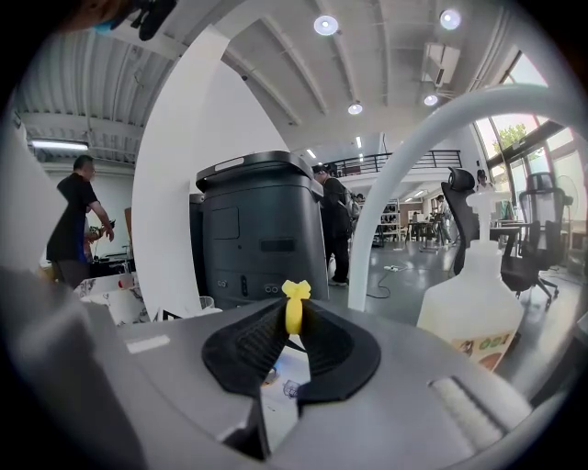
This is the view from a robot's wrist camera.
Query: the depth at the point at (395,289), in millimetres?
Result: 1345
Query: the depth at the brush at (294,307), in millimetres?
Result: 95
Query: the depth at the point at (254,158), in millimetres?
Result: 418
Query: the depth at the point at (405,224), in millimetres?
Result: 4642
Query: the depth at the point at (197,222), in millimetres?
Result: 683
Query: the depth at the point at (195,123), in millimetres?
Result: 493
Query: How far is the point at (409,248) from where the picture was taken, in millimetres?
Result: 3200
